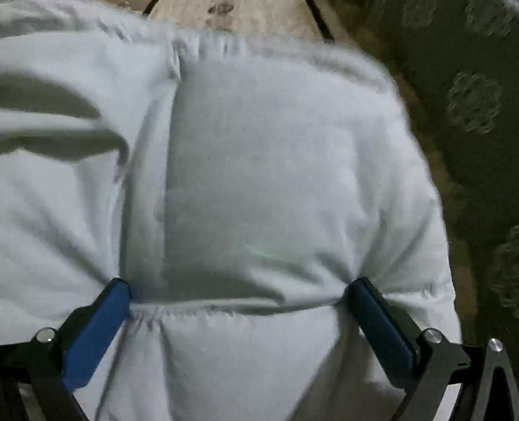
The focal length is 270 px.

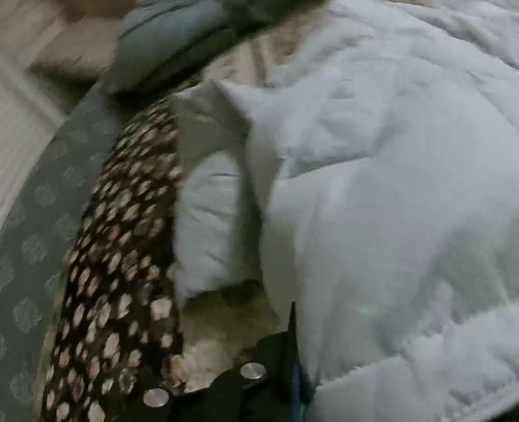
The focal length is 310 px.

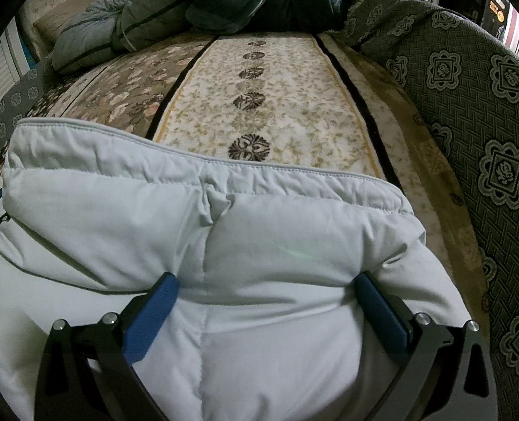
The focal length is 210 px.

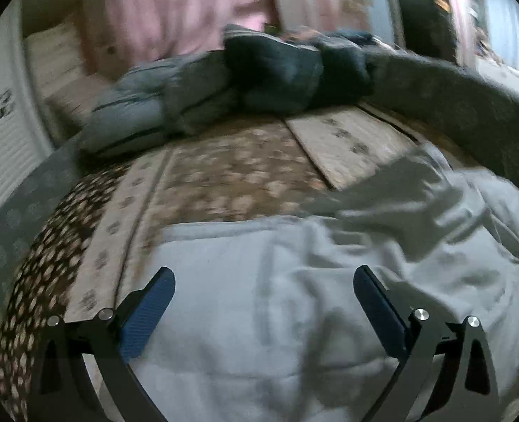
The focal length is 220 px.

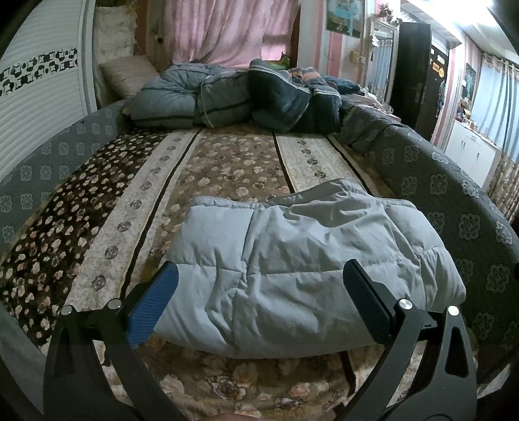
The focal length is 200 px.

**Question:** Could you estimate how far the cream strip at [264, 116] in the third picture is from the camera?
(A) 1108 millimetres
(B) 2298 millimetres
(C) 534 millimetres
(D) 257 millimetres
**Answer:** (D)

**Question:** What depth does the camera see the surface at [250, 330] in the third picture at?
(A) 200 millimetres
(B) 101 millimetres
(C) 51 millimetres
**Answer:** (B)

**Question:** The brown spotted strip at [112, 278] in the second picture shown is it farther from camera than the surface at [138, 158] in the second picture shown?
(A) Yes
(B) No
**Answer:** (B)

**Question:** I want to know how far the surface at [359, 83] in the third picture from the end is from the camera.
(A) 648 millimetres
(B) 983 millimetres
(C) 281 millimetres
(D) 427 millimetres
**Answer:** (C)

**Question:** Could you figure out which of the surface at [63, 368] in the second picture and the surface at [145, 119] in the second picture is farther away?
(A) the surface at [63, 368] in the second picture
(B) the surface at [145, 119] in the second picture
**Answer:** (B)

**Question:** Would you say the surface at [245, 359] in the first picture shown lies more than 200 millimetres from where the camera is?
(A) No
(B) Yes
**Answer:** (A)

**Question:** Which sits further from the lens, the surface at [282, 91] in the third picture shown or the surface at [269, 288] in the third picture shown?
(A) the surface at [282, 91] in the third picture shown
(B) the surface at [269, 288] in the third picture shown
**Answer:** (A)

